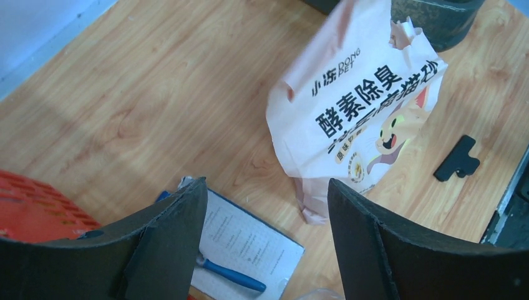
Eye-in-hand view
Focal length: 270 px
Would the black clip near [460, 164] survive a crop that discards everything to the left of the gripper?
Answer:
yes
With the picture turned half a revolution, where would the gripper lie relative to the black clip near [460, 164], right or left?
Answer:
right
